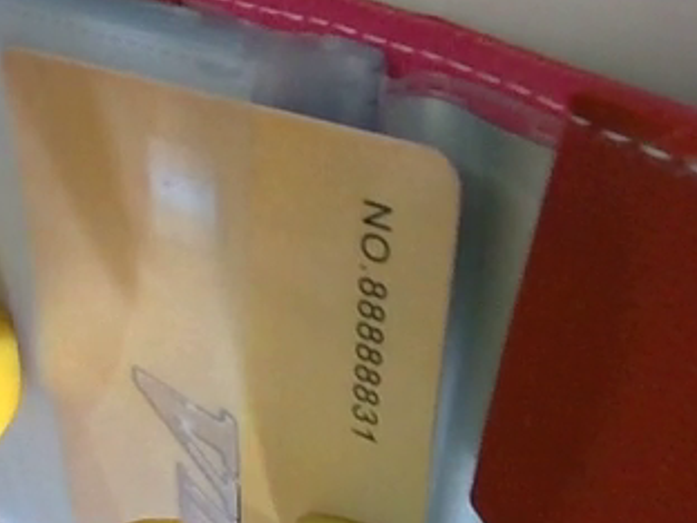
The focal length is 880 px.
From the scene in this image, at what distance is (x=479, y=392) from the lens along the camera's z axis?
81 mm

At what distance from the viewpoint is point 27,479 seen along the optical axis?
0.131 meters

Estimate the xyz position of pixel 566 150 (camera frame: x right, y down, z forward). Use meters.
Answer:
(0.016, -0.008, 0.070)

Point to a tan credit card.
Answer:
(233, 293)

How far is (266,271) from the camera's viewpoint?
8.3 centimetres

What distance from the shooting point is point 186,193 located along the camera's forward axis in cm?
8.4

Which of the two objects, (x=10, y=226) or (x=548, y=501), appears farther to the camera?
(x=10, y=226)

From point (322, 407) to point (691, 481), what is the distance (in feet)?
0.106

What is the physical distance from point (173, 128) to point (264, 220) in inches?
0.50

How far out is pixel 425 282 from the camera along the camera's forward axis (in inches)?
2.99

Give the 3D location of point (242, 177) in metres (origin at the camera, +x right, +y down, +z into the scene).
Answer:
(-0.010, -0.008, 0.080)

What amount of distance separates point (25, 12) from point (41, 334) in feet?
0.141

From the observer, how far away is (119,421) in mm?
107

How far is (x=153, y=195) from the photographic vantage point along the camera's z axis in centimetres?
8.7

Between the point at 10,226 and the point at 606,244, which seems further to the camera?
the point at 10,226

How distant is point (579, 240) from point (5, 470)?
0.338 ft

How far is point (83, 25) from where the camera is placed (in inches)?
3.32
